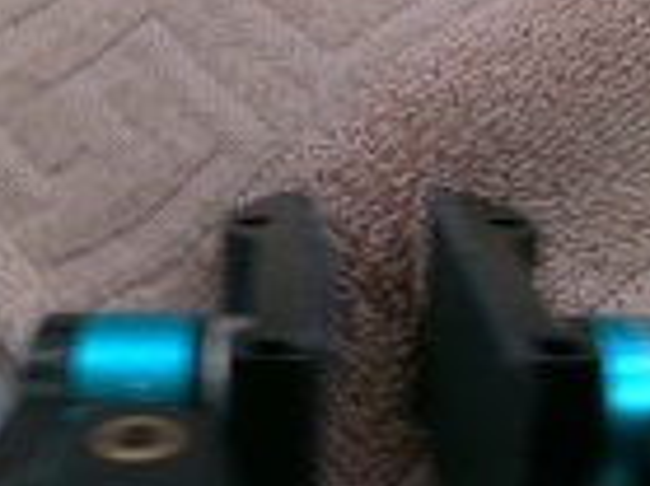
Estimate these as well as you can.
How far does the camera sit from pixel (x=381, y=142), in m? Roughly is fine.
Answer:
about 0.11 meters
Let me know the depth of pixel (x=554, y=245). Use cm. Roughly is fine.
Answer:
about 11 centimeters
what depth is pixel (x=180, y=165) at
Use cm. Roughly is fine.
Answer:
about 11 centimeters
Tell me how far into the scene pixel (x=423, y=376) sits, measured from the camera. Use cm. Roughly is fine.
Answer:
about 10 centimeters
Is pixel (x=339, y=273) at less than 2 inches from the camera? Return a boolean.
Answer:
false
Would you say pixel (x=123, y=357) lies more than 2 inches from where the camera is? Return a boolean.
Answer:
true
